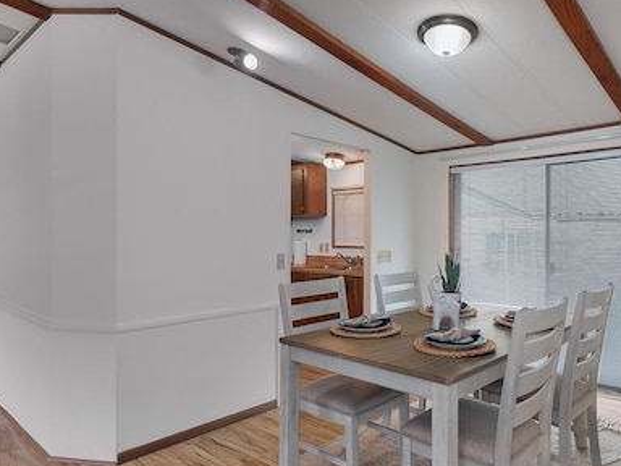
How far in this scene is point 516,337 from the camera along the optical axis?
149 centimetres

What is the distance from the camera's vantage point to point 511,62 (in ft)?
8.50

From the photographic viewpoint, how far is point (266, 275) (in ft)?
11.0

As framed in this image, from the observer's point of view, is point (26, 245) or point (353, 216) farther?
point (353, 216)

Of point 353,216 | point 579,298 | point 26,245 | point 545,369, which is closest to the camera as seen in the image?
point 545,369

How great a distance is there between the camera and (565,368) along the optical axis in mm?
1967

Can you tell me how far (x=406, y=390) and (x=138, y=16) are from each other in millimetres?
2414

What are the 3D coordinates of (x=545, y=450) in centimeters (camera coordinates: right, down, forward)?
(94, 86, 175)

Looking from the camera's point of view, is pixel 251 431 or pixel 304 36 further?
pixel 251 431

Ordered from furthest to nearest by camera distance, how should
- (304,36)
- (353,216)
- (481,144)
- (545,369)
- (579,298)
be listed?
(353,216), (481,144), (304,36), (579,298), (545,369)

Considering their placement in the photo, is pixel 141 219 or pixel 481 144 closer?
pixel 141 219

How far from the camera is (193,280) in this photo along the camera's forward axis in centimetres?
295

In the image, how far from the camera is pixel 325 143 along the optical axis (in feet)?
12.8

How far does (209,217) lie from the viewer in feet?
9.92

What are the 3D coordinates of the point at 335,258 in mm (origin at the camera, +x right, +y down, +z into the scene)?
(339, 314, 5798)

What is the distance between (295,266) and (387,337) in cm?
393

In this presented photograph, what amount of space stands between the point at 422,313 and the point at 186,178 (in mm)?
1634

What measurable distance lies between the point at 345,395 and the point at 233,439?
3.64ft

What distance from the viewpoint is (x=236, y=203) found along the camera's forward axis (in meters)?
3.18

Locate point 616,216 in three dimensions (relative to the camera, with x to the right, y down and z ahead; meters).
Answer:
(2.40, -0.13, 3.39)

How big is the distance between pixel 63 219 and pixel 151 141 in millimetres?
622

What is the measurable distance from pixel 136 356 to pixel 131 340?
0.32 feet

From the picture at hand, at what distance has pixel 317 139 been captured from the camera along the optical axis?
3.76 m
